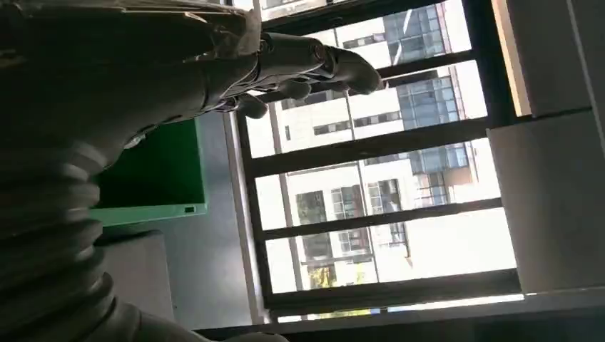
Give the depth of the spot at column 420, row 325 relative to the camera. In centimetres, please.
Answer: It's 33.7 centimeters away.
